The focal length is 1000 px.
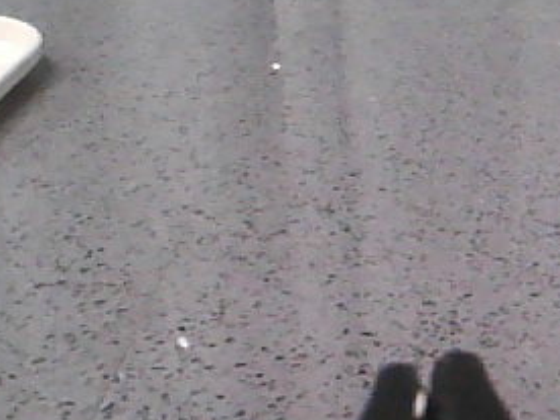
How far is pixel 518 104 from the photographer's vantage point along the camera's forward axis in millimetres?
407

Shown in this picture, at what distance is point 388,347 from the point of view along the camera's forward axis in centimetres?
26.4

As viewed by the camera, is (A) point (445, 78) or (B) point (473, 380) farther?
(A) point (445, 78)

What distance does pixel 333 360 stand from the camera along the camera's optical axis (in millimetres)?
260

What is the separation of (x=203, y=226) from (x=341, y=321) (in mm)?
66

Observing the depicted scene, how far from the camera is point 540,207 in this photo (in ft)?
1.079

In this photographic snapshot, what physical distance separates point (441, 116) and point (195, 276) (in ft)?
0.477

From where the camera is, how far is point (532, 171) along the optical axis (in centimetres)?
35.3

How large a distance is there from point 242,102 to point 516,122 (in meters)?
0.111

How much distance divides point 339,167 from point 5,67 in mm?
136

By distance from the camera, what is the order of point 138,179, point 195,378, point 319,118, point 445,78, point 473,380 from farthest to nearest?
point 445,78, point 319,118, point 138,179, point 195,378, point 473,380

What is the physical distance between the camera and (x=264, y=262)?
30.2 centimetres

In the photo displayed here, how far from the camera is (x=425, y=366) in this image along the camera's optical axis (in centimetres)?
25.5

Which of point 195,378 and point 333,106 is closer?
point 195,378

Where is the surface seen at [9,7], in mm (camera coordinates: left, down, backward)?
(130, -99, -507)

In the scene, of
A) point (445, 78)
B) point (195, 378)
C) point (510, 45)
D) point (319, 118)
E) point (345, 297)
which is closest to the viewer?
point (195, 378)

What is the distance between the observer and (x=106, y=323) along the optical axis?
0.907 feet

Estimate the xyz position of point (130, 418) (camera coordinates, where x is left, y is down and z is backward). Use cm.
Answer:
(3.4, 4.8, -24.3)

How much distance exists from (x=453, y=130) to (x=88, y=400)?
0.191 m

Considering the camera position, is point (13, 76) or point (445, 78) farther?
point (445, 78)

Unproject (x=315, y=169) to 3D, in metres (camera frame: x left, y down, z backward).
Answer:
(-0.012, -0.014, -0.355)

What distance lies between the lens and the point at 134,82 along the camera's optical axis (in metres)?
0.423

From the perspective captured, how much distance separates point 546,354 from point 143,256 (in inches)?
4.78
